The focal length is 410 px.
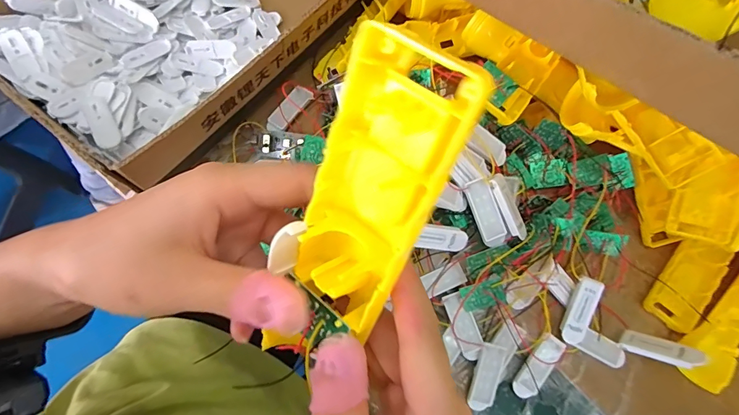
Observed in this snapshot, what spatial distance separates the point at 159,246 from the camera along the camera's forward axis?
0.512 ft

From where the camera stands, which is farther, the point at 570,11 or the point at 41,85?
the point at 41,85

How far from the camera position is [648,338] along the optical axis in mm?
349

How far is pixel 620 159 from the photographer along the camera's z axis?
0.37 m

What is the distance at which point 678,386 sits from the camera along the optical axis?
35.4cm

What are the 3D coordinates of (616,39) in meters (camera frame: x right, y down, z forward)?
(0.149, -0.101, 0.246)

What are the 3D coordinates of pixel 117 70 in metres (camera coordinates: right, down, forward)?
(-0.235, -0.128, 0.381)

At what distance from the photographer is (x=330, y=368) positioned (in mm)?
148

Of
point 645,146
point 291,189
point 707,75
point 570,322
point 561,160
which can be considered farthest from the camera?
point 561,160

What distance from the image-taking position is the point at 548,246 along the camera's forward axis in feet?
1.12

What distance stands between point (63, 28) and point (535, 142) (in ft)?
1.46

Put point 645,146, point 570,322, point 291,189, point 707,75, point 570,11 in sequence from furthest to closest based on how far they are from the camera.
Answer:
point 570,322 → point 645,146 → point 570,11 → point 707,75 → point 291,189

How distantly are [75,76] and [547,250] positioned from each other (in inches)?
17.19

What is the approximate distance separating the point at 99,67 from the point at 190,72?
76 mm

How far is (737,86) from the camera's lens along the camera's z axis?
214mm

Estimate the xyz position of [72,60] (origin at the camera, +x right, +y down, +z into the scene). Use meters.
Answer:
(-0.265, -0.131, 0.364)

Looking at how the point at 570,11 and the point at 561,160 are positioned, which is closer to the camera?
the point at 570,11

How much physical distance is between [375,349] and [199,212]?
3.58 inches

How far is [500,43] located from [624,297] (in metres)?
0.26

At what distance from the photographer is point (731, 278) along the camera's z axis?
37.5 cm

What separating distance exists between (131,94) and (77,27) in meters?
0.09

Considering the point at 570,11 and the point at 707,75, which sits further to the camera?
the point at 570,11

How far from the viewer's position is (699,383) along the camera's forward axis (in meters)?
0.35
